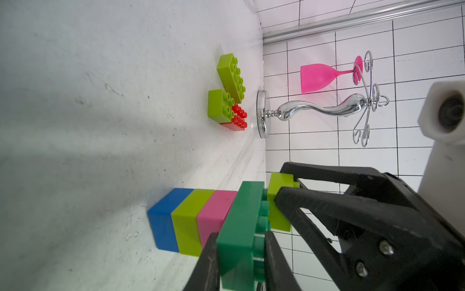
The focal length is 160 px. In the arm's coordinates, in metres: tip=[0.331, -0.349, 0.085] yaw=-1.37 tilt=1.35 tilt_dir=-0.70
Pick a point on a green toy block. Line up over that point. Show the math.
Green toy block: pixel (186, 211)
Spot straight below the gripper: (184, 232)
Error right in the image ≈ 0.002 m
Error up in the image ≈ 0.012 m
Image right, in the arm's axes = (cos(yaw), sin(yaw)) = (cos(-1.37), sin(-1.37)) = (0.199, -0.980)
Image up, in the arm's axes = (-sin(yaw), cos(yaw)) = (0.980, 0.199)
Move = error right × image right + error up × image up = 0.002 × (0.199, -0.980) + 0.012 × (0.980, 0.199) = (0.012, 0.000) m
New position = tip + move = (0.331, -0.349) + (0.012, 0.000) = (0.343, -0.349) m
Distance to move = √(0.012² + 0.000²) = 0.012 m
Already lined up (within 0.02 m)? 0.012 < 0.02, so yes
